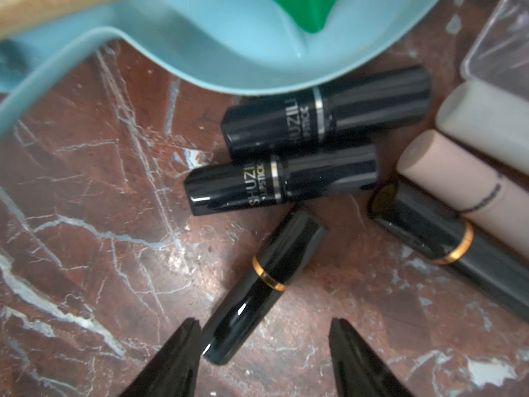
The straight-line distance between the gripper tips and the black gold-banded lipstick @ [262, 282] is 1.8 centimetres.
